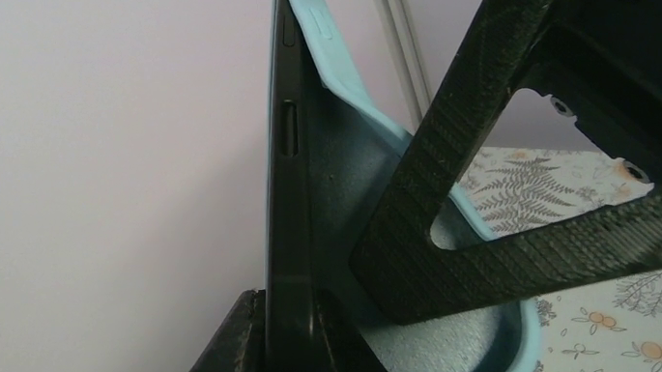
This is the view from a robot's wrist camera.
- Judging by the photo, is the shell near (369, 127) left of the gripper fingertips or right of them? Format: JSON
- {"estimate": "right"}
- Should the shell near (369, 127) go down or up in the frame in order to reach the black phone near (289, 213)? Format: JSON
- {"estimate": "down"}
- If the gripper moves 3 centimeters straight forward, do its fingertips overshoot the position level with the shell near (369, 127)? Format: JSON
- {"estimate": true}
